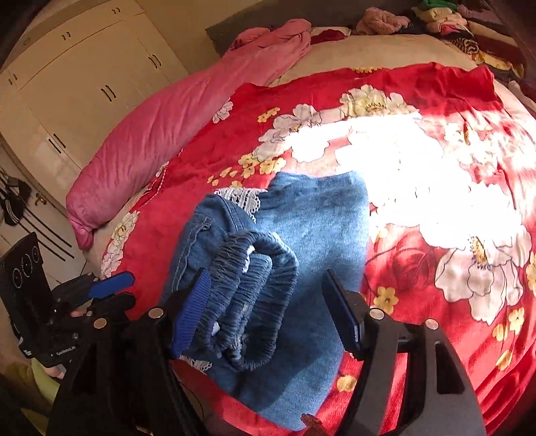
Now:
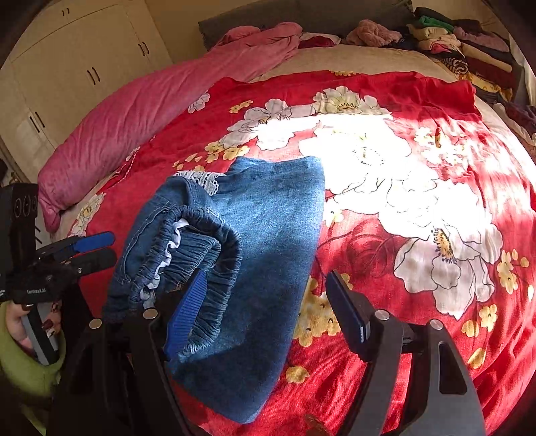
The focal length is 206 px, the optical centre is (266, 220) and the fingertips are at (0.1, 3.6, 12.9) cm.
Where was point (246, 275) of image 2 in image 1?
[299, 295]
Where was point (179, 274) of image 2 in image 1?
[243, 295]
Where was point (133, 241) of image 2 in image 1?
[183, 263]
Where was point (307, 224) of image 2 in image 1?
[355, 242]
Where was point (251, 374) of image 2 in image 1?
[306, 386]
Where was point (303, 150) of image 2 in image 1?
[340, 159]
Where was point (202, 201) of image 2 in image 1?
[242, 220]
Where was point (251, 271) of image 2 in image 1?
[304, 291]
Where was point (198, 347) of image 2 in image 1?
[257, 365]
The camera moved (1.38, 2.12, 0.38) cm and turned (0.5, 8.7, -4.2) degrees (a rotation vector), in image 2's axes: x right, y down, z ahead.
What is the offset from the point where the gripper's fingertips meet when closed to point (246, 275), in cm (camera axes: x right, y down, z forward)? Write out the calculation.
Same point in image 1: (299, 295)
Lens distortion: too large to triangulate
Depth by eye ≈ 15.8 cm
Right of the camera = (x − centre x) × depth ÷ focal length = (246 − 266) × 15.8 ÷ 206 = -1.5 cm
Down from the camera = (y − centre y) × depth ÷ focal length = (275 − 220) × 15.8 ÷ 206 = 4.2 cm
Offset = (right, down, depth) − fingertips = (-1.5, 4.2, 15.8) − (0.1, 3.6, 12.9) = (-1.6, 0.6, 2.9) cm
Between the fingers? no
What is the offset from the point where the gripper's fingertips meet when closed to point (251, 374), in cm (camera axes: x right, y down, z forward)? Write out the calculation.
Same point in image 1: (306, 386)
Lens distortion: too large to triangulate
Depth by eye ≈ 11.2 cm
Right of the camera ≈ -1.0 cm
Down from the camera ≈ 10.5 cm
Offset = (right, down, depth) − fingertips = (-1.0, 10.5, 11.2) − (0.1, 3.6, 12.9) = (-1.1, 6.9, -1.7) cm
Between the fingers? no
